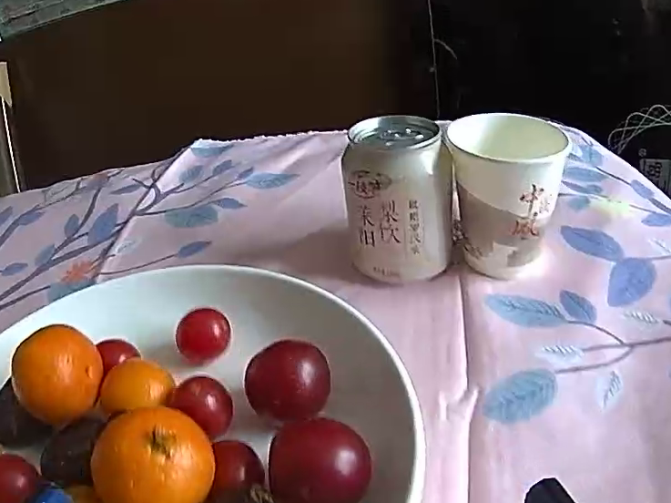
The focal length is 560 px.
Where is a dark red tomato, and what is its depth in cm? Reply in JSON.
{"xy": [198, 396], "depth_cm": 24.3}
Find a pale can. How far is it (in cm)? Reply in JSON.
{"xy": [395, 161], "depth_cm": 28.8}
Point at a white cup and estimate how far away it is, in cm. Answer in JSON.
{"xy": [512, 199], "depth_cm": 28.2}
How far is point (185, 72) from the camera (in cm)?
98.8
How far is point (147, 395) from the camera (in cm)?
24.9
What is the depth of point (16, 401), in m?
0.258
